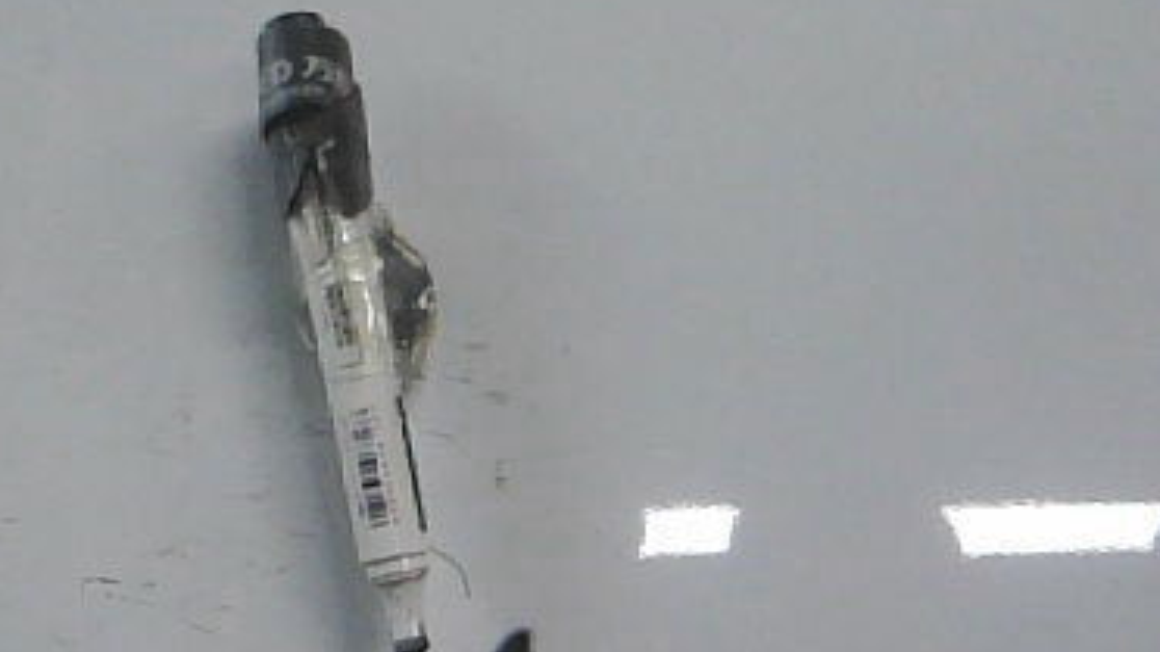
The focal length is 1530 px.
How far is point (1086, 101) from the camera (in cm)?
32.8
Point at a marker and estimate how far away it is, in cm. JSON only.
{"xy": [369, 294], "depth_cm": 30.9}
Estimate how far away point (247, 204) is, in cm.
33.5
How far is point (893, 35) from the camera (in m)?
0.33
